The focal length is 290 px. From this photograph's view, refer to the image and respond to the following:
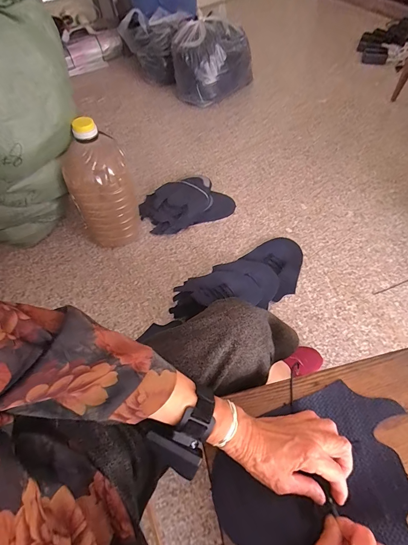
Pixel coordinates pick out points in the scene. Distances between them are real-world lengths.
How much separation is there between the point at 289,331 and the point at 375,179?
2.883 feet

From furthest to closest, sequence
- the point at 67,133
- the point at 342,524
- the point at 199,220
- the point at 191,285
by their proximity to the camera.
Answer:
the point at 199,220
the point at 191,285
the point at 67,133
the point at 342,524

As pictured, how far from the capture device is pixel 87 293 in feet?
3.094

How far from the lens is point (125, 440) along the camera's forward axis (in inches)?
14.77

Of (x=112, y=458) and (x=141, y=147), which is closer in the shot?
(x=112, y=458)

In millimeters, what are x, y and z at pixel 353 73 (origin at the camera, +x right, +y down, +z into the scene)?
(761, -1012, 1496)

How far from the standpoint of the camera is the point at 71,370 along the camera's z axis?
0.834 feet

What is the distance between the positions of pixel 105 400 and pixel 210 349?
14.8 cm

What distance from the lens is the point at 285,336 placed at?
0.579m

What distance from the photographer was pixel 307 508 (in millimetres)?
337

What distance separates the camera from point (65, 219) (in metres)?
1.042

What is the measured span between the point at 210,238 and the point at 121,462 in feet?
2.492

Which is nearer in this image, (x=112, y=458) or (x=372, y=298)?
(x=112, y=458)

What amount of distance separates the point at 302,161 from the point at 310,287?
555 millimetres

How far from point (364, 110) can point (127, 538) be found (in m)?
1.652

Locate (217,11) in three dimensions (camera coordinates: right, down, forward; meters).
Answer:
(0.055, -1.063, 1.202)

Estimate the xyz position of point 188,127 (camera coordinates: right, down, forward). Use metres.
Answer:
(-0.067, -0.622, 1.264)

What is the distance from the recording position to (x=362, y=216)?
41.59 inches

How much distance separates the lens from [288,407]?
1.256ft

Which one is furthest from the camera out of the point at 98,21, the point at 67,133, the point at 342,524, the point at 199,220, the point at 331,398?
the point at 98,21

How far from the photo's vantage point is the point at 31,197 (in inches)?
32.28

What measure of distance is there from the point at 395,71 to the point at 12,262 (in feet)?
6.404

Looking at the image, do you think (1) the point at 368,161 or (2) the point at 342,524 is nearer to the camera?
(2) the point at 342,524
